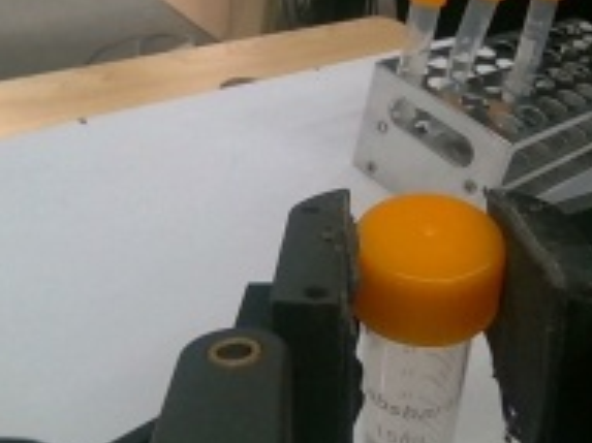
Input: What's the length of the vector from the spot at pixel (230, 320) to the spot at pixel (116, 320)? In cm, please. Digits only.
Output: 5.1
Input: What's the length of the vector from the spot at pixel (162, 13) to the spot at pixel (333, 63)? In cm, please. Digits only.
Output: 184.3
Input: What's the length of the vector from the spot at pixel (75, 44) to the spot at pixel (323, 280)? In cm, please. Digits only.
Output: 210.5
